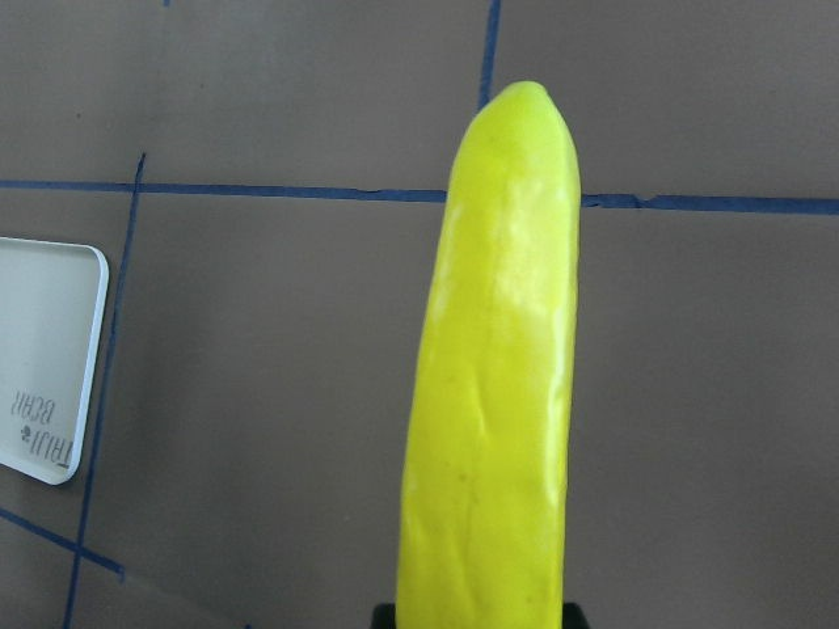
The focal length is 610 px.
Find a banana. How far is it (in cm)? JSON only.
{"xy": [485, 477], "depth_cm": 12.5}
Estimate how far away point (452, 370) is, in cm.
13.4
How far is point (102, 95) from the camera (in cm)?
71.0
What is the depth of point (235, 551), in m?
0.557
